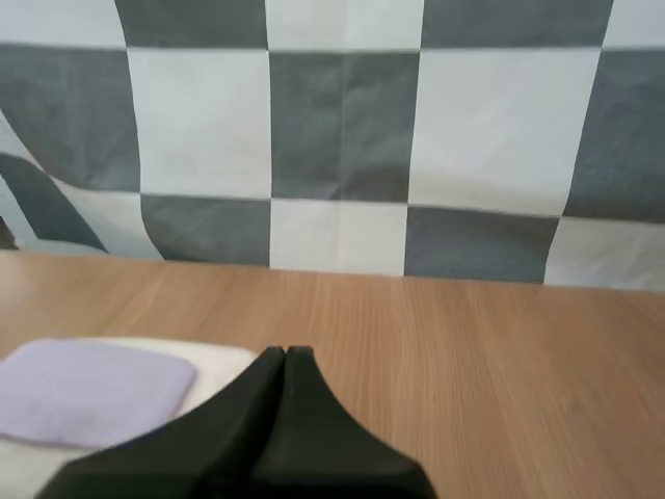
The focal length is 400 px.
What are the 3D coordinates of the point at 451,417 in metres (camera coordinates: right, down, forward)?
(0.085, 0.119, 0.291)

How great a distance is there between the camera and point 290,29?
0.398m

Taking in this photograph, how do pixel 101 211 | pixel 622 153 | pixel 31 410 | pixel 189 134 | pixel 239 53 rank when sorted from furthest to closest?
pixel 101 211 > pixel 189 134 > pixel 239 53 > pixel 622 153 > pixel 31 410

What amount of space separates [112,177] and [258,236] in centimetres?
18.5

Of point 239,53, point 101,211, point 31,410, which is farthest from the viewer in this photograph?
point 101,211

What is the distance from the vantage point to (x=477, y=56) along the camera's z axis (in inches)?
14.72

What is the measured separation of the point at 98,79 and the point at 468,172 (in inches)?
16.09

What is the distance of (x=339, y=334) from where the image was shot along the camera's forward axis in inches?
14.64

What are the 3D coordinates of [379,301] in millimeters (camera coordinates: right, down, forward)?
(46, 50, 415)

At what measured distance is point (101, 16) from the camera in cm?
40.8

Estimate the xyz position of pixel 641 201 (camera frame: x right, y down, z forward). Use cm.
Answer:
(29.8, -5.1, 38.7)

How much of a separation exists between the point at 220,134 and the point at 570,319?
1.349ft

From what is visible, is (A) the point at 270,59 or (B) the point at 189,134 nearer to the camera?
(A) the point at 270,59

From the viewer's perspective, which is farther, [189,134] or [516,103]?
[189,134]

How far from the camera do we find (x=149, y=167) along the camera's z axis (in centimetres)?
46.2

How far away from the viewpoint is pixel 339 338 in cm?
36.6

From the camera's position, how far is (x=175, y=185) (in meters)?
0.465

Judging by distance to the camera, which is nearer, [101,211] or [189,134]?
[189,134]

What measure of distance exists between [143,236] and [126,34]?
22.0 cm

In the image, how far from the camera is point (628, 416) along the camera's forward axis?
0.957 feet

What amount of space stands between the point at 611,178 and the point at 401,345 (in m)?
0.259

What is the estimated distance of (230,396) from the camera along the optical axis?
0.267 feet

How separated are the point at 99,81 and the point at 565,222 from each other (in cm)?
51.9
